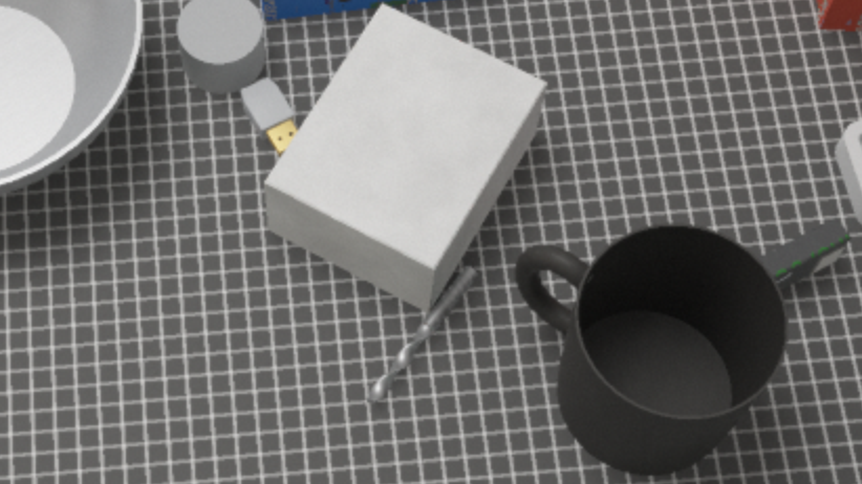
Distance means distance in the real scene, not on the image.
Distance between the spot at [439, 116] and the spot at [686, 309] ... 5.1 in
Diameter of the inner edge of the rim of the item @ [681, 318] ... 3.0 in
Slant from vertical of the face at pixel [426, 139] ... 90 deg
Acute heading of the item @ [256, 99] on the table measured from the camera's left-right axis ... 60 deg
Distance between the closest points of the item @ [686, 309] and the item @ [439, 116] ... 1.0 in
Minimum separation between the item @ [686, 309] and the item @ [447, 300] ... 1.2 in
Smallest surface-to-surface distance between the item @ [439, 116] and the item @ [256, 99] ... 0.3 in
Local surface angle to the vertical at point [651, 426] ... 1 deg
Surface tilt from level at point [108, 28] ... 52 deg
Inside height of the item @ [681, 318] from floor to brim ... 3.0 in
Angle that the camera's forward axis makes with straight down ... 25 deg
